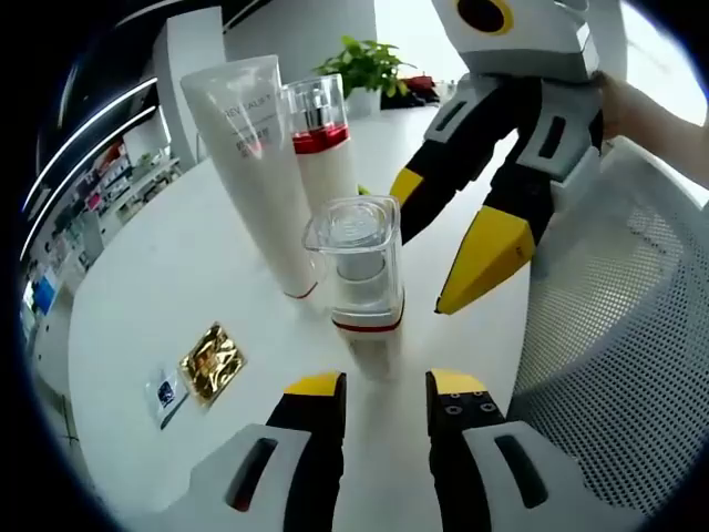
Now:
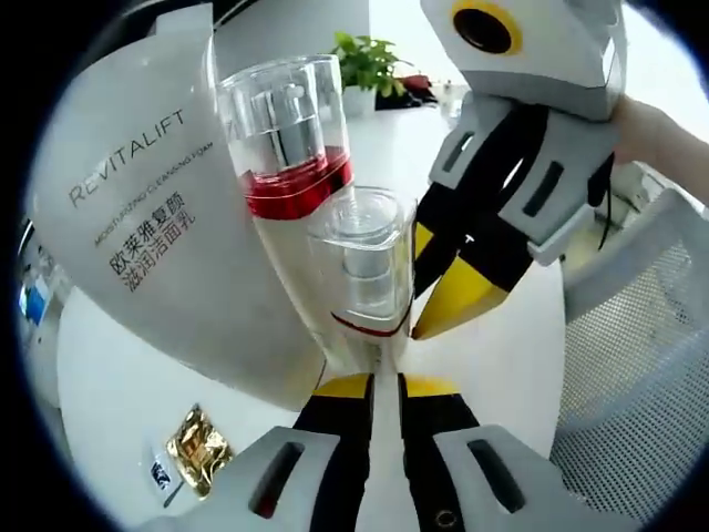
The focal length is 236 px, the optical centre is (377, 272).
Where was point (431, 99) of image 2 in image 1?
[435, 98]
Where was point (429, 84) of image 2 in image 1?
[432, 84]
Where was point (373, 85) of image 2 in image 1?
[378, 87]
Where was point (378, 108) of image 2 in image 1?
[383, 107]
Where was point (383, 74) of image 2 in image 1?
[388, 76]
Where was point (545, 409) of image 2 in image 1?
[510, 326]
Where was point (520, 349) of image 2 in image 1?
hidden
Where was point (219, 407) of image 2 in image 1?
[236, 321]
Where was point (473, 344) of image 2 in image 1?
[443, 270]
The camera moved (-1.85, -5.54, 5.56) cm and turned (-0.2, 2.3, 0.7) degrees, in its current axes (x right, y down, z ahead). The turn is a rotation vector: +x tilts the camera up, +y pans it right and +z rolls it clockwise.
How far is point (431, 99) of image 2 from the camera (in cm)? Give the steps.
Match in image 1: (435, 98)
Lens distortion: too large to triangulate
Depth by eye ≈ 95.4 cm
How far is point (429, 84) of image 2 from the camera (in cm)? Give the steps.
Match in image 1: (432, 84)
Lens distortion: too large to triangulate
Depth by eye ≈ 97.3 cm
